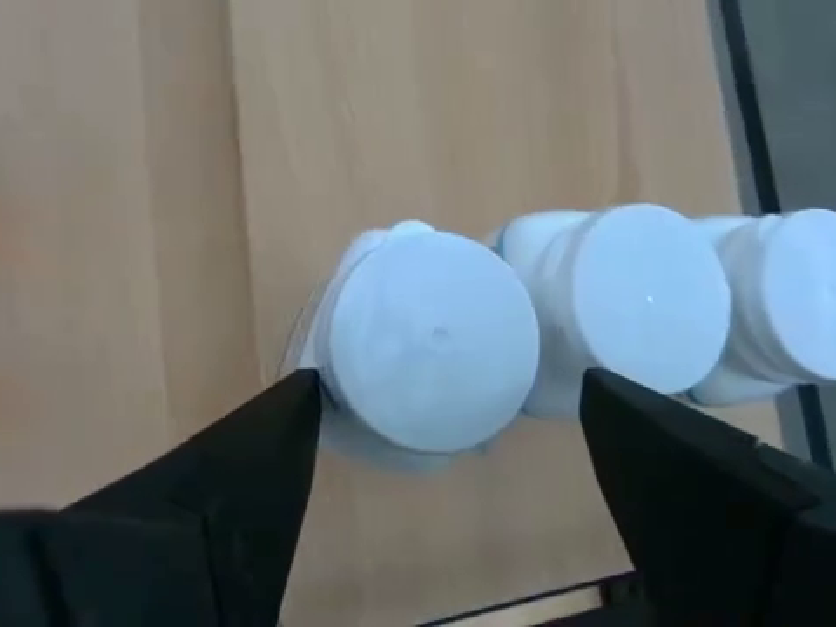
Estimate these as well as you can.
Question: My fingers vs the white bottle seen at x=807, y=270: how far apart, left to right?
Answer: 8.4 centimetres right

Question: Compute the lateral displacement of the round cap seen at x=432, y=330 from the center of the fingertips.
Answer: 0.3 centimetres left

Question: How far must you still advance to be level with the white bottle seen at x=807, y=270?
Answer: 2.7 centimetres

Question: Depth of the round cap seen at x=432, y=330 from the viewer?
Answer: 9.6 centimetres

